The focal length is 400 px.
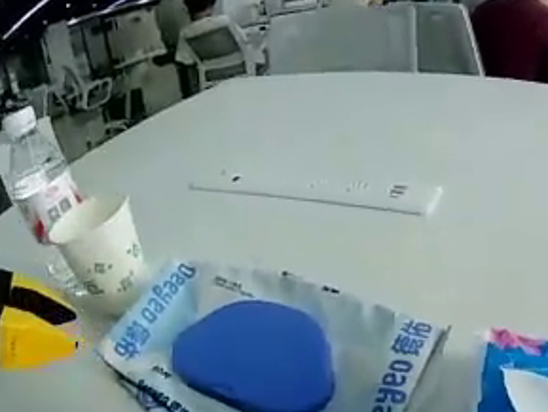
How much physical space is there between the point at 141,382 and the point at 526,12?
1.75 metres

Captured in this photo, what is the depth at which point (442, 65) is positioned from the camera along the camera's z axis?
4.435 feet

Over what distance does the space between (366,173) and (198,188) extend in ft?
0.72

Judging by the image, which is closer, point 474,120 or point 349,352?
point 349,352

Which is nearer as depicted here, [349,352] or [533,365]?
[533,365]

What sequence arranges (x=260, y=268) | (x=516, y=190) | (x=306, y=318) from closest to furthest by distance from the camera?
1. (x=306, y=318)
2. (x=260, y=268)
3. (x=516, y=190)

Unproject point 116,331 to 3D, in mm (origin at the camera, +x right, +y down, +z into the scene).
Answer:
(-125, 91, 282)

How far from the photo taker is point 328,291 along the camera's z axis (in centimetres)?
27.8

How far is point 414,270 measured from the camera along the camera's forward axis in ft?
0.98

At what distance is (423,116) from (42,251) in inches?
23.96

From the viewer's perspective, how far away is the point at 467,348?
0.22 meters

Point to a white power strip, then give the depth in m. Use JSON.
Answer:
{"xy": [319, 192], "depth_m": 0.438}

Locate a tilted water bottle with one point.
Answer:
(40,188)

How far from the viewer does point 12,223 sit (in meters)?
0.62

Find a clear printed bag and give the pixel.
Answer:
[385,386]

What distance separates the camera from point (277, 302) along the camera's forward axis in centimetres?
28.4

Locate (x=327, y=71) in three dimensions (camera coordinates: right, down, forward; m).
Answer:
(0.156, -0.435, 1.233)

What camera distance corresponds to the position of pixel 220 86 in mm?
1151

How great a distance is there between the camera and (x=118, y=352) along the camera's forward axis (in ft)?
0.89

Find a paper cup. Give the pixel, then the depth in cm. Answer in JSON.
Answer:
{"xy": [107, 245], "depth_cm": 29.6}

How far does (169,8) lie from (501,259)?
3815 mm
